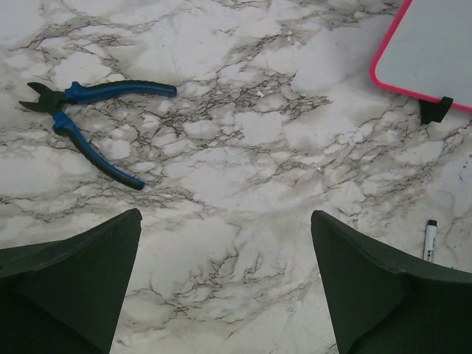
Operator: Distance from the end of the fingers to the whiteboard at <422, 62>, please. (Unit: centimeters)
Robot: 32.1cm.
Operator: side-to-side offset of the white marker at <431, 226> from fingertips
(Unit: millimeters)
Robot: 248mm to the right.
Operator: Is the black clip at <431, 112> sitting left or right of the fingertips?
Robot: Right.
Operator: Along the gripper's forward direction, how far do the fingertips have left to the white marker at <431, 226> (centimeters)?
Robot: 10.4cm.
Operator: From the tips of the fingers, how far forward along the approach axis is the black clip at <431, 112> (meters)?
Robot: 0.217m.
